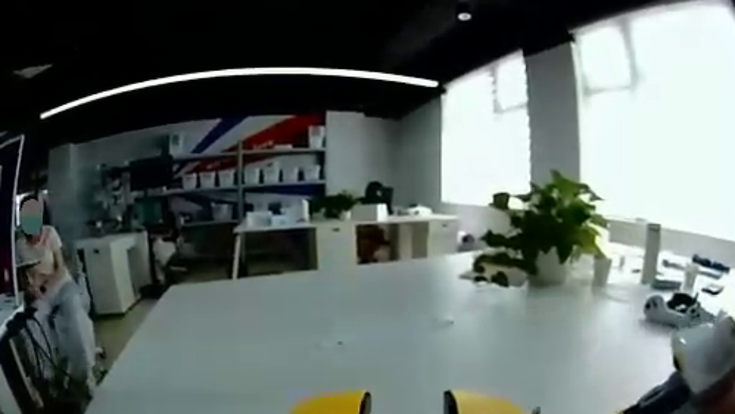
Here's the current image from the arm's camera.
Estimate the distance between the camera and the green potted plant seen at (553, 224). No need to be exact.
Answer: Somewhere near 36 inches.
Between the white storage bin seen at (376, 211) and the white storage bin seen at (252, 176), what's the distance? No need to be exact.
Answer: ~89 inches
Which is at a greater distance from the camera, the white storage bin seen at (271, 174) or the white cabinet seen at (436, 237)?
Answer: The white storage bin sits farther back.
